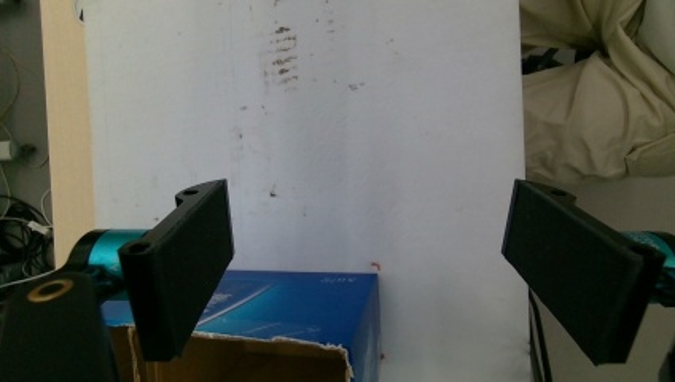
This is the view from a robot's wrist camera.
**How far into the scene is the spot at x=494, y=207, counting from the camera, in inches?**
13.1

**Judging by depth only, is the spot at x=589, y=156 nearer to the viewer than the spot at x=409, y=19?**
No

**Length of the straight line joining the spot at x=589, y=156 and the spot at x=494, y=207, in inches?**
7.4

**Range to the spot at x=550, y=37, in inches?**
19.3

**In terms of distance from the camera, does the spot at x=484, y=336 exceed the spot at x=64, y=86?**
No

